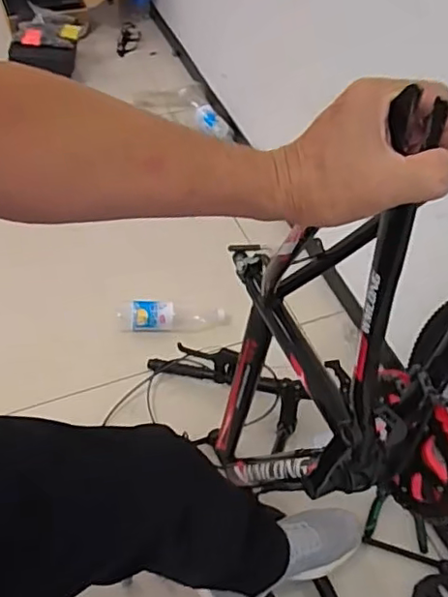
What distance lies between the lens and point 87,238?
1.700 m

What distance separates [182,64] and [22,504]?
1609 millimetres

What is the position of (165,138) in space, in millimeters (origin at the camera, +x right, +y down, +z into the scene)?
(-37, -95, 348)

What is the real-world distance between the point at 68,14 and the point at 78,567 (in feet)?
5.447

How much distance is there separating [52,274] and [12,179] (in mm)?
1503

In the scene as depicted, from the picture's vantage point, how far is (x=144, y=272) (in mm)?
1653

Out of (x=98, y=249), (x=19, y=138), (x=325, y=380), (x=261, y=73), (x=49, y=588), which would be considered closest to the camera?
(x=19, y=138)

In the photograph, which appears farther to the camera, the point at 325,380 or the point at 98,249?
the point at 98,249

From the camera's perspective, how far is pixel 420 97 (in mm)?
349

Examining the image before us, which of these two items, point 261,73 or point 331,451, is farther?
point 261,73

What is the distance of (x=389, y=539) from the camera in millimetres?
1067

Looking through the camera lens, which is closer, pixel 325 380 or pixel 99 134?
pixel 99 134

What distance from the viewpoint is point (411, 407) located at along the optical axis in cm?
58.4

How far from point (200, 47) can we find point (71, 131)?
5.948 feet

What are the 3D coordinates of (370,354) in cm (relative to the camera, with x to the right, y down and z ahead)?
(11.8, 4.7, 49.4)

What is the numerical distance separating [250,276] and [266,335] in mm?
81

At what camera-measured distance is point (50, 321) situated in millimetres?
1814

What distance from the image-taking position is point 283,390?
3.725ft

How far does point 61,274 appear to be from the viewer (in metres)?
1.751

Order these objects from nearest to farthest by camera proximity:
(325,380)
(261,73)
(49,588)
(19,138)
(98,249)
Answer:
(19,138) < (49,588) < (325,380) < (98,249) < (261,73)

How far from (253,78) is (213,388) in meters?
1.321

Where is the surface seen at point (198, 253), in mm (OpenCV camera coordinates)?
(-85, -137, 1768)

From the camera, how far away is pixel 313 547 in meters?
0.909
